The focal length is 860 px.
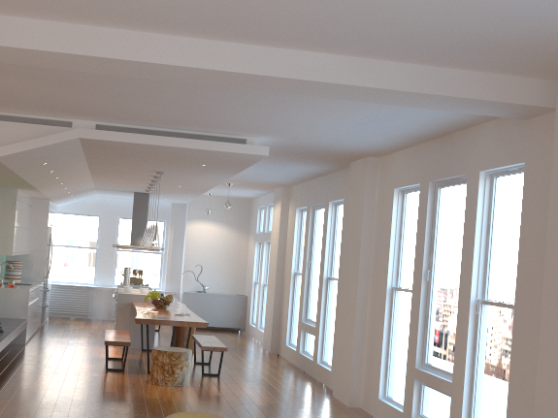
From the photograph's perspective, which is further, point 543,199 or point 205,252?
point 205,252

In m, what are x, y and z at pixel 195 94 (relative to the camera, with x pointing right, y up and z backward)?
(-0.62, 0.84, -6.40)

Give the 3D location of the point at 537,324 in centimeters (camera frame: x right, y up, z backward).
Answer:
(168, -75, -559)

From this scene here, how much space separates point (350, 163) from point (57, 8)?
570cm

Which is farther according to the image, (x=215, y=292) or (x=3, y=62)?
(x=215, y=292)

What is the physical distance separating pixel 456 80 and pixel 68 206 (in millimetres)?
13416

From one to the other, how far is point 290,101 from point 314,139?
1900 mm

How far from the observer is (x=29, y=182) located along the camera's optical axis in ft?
36.2

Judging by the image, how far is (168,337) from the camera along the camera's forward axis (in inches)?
596

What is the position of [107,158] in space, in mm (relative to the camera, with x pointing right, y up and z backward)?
(-1948, 570, -9760)

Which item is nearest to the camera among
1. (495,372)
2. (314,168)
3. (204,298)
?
(495,372)

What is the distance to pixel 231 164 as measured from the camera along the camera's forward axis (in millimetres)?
9403

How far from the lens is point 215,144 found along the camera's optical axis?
325 inches

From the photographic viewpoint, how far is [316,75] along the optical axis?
523 centimetres

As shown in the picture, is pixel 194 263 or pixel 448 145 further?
pixel 194 263

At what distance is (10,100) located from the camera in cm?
729

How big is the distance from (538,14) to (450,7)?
1.37 feet

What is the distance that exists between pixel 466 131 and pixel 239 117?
1.88 meters

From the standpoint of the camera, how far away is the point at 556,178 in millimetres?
5281

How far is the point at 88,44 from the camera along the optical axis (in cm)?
499

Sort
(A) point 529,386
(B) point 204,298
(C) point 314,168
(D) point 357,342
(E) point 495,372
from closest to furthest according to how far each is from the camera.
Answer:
(A) point 529,386
(E) point 495,372
(D) point 357,342
(C) point 314,168
(B) point 204,298

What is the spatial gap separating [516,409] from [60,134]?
4.73m

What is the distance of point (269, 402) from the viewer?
906cm
